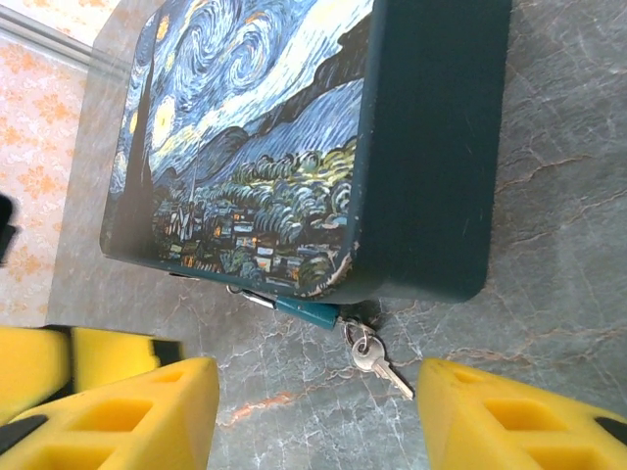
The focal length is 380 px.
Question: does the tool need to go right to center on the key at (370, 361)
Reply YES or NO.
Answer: YES

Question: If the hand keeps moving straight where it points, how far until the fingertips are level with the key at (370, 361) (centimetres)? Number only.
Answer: 4.9

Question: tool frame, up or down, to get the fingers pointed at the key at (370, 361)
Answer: down

